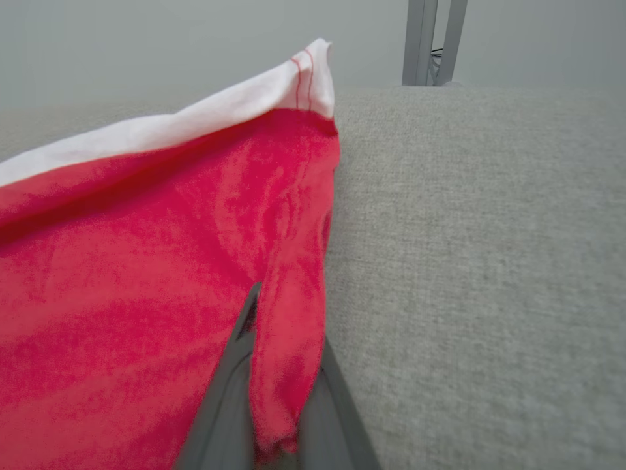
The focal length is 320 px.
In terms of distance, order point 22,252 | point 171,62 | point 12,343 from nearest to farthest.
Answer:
point 12,343 → point 22,252 → point 171,62

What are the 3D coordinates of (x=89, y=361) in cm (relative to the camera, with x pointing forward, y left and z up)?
(8.8, 6.9, -3.9)

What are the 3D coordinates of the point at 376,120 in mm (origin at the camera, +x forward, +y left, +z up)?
(196, -35, 65)

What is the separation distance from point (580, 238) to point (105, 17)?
70.2 centimetres

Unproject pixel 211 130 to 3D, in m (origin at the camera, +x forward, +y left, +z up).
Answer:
(0.129, 0.041, 0.042)

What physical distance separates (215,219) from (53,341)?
68 mm

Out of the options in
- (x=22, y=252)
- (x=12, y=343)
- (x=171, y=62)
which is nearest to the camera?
(x=12, y=343)

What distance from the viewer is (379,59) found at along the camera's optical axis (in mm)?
490

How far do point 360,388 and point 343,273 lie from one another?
0.04 metres

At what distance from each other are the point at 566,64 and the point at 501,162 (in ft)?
1.37

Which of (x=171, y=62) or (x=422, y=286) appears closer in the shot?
(x=422, y=286)

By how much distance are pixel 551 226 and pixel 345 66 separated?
1.493 ft

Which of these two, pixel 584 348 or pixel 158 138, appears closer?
pixel 584 348

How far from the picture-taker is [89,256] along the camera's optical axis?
115 millimetres

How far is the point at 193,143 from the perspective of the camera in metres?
0.13

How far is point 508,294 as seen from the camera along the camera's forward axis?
10.6 centimetres

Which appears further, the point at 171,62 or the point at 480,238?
the point at 171,62

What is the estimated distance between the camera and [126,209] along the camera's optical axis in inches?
5.01

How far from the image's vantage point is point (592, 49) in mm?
430

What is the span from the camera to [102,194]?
0.13m

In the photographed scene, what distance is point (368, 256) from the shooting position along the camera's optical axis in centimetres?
12.1

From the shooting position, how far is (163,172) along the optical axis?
0.13 m

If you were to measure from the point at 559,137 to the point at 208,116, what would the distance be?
6.36 inches
